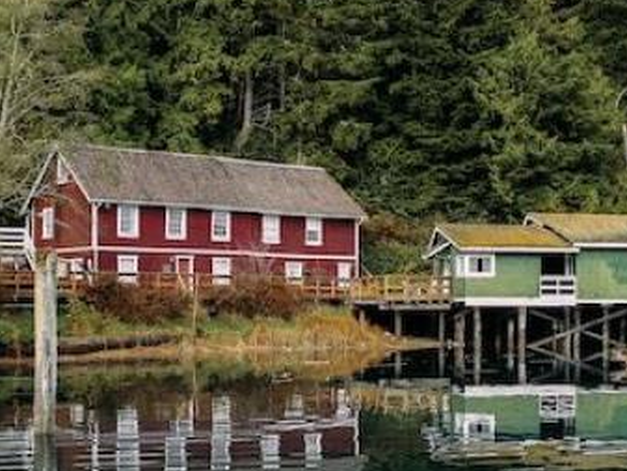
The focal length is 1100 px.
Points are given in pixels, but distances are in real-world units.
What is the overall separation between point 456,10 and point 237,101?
15.0 m

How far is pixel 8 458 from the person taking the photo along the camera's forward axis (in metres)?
19.6

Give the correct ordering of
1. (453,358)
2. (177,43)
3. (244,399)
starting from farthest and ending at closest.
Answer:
(177,43) > (453,358) > (244,399)

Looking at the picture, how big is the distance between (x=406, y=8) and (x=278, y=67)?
889cm

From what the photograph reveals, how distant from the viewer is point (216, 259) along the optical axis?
183 ft

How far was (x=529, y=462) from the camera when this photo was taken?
2062 centimetres

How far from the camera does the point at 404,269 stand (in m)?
62.3

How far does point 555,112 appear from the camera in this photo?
6719 cm

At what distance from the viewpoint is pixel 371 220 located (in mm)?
65508

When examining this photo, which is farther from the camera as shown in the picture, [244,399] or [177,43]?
[177,43]

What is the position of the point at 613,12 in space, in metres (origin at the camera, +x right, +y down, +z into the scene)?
(20.72, -15.40, 77.71)

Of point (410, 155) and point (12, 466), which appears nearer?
point (12, 466)

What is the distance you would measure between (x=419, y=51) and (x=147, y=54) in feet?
55.8

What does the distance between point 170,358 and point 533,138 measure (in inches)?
1212

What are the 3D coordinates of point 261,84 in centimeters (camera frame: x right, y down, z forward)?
(-342, -982, 7263)

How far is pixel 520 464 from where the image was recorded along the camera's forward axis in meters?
20.4

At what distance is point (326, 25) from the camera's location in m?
70.2

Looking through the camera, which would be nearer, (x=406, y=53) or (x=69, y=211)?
(x=69, y=211)

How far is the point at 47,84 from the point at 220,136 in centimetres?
2898

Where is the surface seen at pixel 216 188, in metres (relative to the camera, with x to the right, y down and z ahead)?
(-4.95, -2.36, 56.42)

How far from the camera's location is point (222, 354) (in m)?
46.1

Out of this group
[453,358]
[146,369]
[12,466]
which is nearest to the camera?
[12,466]

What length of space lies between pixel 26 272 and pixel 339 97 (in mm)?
28406
